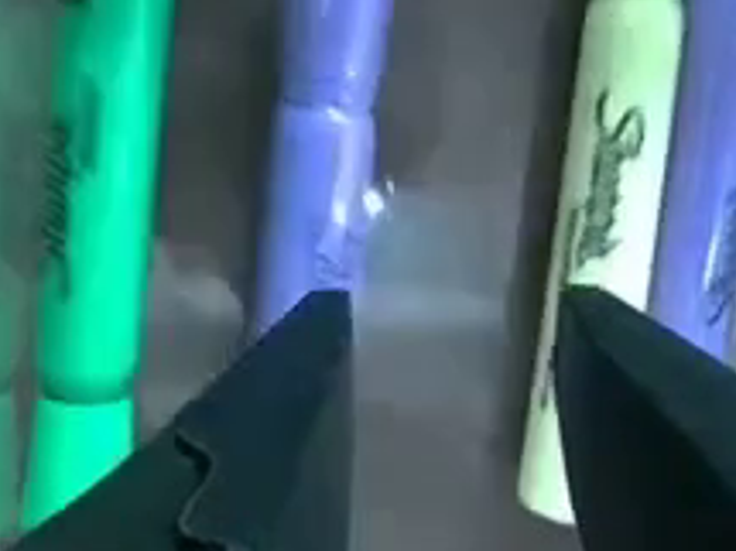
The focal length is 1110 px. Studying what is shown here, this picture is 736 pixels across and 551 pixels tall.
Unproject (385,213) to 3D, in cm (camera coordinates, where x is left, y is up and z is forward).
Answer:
(-0.3, 1.2, 20.4)

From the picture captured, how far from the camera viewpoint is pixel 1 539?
0.658 feet

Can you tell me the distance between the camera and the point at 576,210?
0.199 metres

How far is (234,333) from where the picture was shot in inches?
8.03

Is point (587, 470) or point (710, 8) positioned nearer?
point (587, 470)

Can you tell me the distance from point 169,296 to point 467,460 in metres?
0.067

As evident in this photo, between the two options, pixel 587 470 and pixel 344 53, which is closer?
pixel 587 470

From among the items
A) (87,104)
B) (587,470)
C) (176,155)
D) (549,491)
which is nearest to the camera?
(587,470)

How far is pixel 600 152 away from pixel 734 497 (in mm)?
133

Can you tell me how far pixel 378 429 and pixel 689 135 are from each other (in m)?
0.080

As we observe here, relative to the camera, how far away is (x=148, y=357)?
0.202 metres

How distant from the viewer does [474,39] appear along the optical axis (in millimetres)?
199

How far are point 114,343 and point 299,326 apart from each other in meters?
0.096

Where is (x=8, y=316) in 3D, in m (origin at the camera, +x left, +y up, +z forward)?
(0.060, -0.007, 0.187)

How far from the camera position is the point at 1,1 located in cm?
18.0

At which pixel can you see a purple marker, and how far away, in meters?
(323,142), 0.186 meters

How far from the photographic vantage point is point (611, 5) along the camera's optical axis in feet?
0.622

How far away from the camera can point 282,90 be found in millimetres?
188
